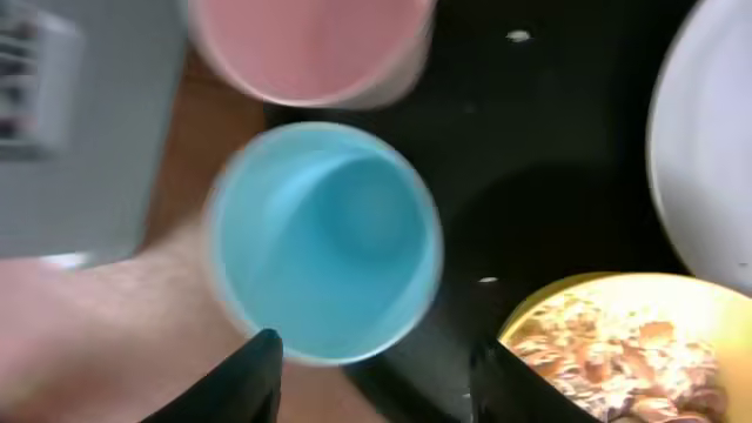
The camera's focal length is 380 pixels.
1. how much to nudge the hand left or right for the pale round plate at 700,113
14.3 centimeters to the right
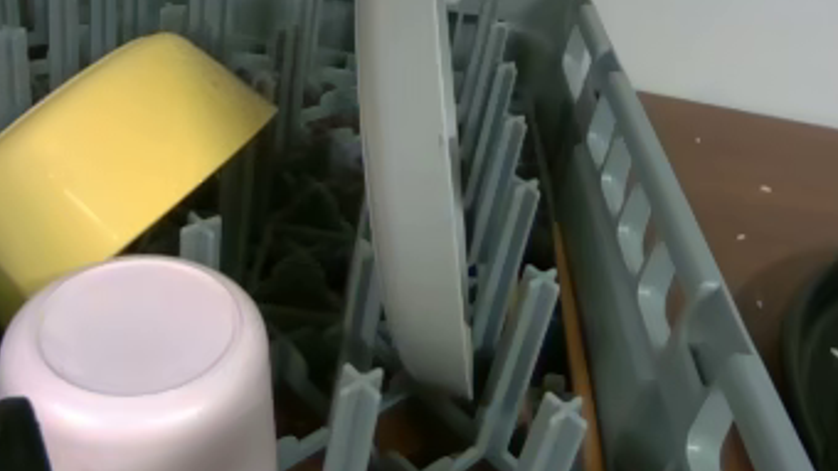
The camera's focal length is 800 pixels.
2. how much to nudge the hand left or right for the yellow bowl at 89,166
11.1 centimeters to the left
